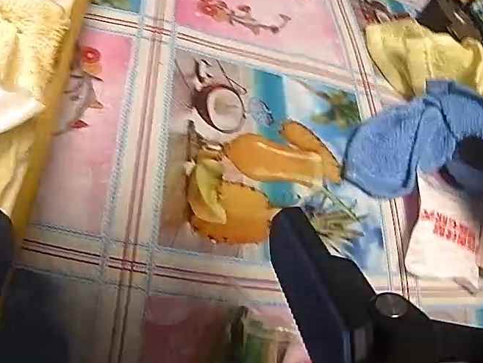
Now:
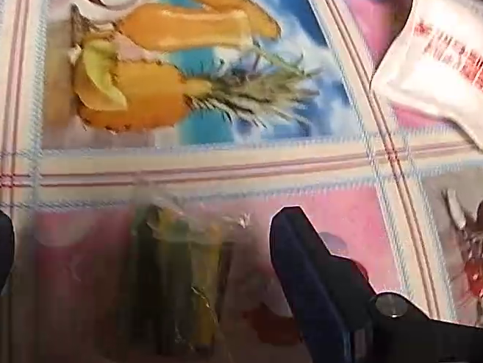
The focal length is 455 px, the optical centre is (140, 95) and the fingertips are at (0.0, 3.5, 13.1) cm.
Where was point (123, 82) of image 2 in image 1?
[224, 200]
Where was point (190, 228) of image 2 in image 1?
[262, 327]
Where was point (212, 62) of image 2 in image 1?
[291, 195]
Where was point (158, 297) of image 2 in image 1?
out of view
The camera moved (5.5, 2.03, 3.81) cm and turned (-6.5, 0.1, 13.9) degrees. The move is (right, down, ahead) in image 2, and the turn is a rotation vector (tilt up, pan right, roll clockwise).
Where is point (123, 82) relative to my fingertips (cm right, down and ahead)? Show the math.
In image 1: (224, 200)
Lens distortion: small
With the camera's turn undone = (224, 200) rotated by (6.5, -0.1, -13.9) degrees = (238, 125)
Disparity in x = 238 - 123 = 115 px
Pixels from centre = 238 - 140 = 98 px
Depth = (focal length · move right - pixels from centre · move ahead) / disparity = (455 · 5.5 - 98 · 3.81) / 115 = (2502.5 - 373.38) / 115 = 2129.12 / 115 = 18.5 cm
Right of the camera = (x - centre x) · depth / focal length = (123 - 140) · 18.5 / 455 = -0.7 cm
Down from the camera = (y - centre y) · depth / focal length = (82 - 95) · 18.5 / 455 = -0.5 cm
From the fingertips = (right, down, depth) - fingertips = (-0.7, -0.5, 18.5) - (0.0, 3.5, 13.1) = (-0.7, -4.0, 5.4) cm
Between the fingers? no
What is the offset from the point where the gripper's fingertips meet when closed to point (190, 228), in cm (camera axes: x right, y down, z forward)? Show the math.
In image 1: (262, 327)
Lens distortion: too large to triangulate
Depth ≈ 14.2 cm
Right of the camera ≈ 1.6 cm
Down from the camera ≈ 4.3 cm
From the fingertips = (right, down, depth) - fingertips = (1.6, 4.3, 14.2) - (0.0, 3.5, 13.1) = (1.6, 0.8, 1.1) cm
Between the fingers? maybe
